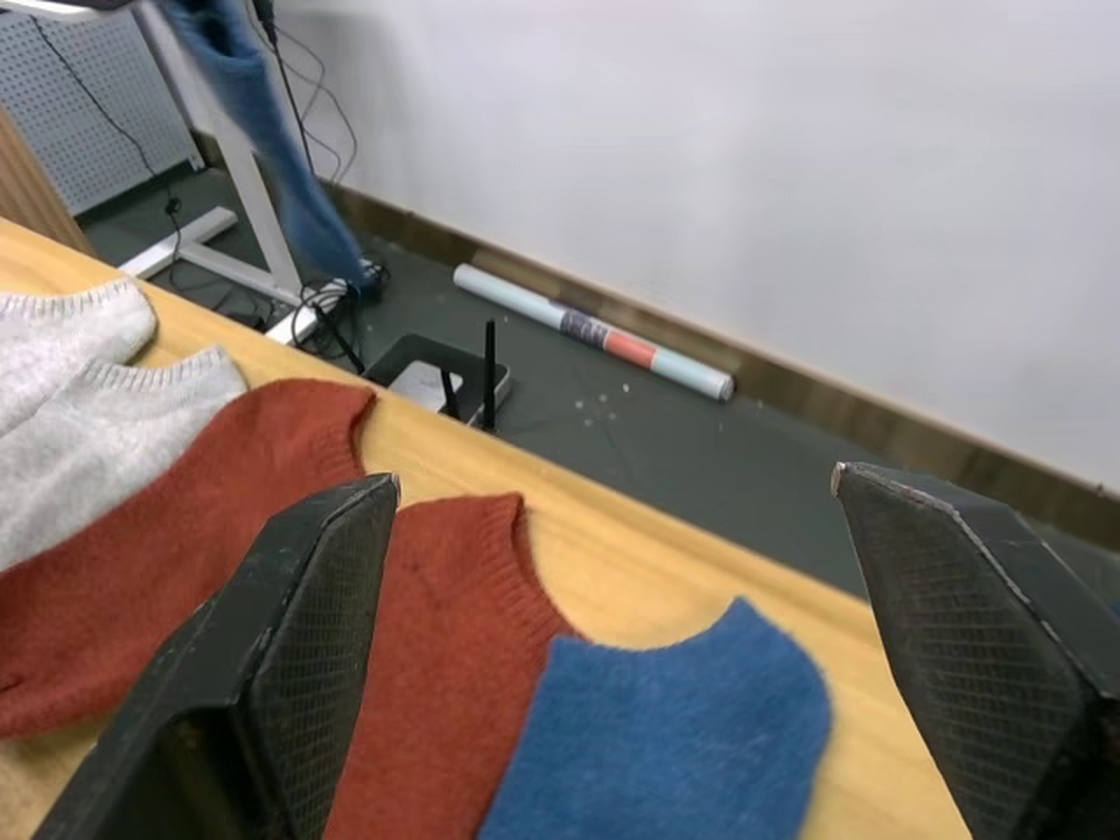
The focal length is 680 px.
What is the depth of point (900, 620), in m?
0.09
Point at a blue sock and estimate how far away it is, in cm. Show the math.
Pixel: (690, 739)
Endpoints: (527, 720), (830, 720)
Apparent size = 830 - 527 = 303 px
Actual size ≈ 9.5 cm
Depth = focal length · actual size / apparent size = 680 · 9.5 / 303 = 21.3 cm
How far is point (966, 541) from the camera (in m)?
0.07
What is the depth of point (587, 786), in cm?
20.4
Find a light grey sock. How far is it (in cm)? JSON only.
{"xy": [107, 436], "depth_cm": 30.1}
